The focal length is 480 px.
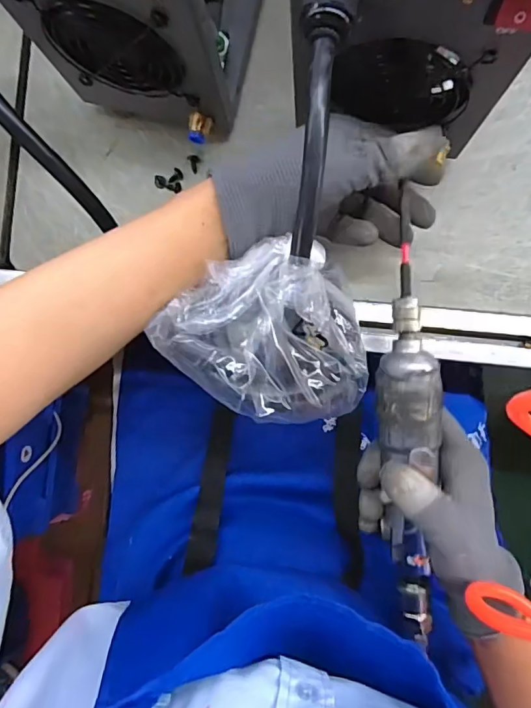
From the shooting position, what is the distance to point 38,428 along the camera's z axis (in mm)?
603

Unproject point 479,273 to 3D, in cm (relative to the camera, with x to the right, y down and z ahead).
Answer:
(16.9, -6.3, 37.4)

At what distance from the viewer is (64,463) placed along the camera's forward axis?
663mm

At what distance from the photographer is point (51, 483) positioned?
63.6 cm

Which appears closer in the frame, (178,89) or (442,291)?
(178,89)

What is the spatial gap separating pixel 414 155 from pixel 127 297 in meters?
0.184

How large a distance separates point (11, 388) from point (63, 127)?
275 millimetres

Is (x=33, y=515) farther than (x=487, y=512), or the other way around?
(x=33, y=515)

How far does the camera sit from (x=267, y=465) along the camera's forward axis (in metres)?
0.531

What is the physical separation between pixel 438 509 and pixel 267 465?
275mm

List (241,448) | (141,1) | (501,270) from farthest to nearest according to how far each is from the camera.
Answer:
(241,448)
(501,270)
(141,1)

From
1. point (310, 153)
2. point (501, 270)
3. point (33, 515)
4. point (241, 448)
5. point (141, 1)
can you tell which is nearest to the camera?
point (310, 153)

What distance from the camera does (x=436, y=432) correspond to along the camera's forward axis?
311mm

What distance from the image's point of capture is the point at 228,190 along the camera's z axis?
0.256 metres

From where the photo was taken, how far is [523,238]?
1.221 feet

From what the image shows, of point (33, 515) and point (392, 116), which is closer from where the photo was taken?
point (392, 116)

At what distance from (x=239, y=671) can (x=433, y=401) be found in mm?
188

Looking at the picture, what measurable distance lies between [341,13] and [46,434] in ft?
1.881

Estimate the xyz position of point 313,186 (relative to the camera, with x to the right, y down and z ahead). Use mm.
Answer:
(23, -81, 229)

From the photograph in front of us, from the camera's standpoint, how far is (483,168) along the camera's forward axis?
1.239 feet

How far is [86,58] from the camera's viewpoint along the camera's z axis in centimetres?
31.5

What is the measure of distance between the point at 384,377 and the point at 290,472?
0.260 m

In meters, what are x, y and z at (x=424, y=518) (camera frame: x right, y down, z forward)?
(0.092, 0.095, 0.276)
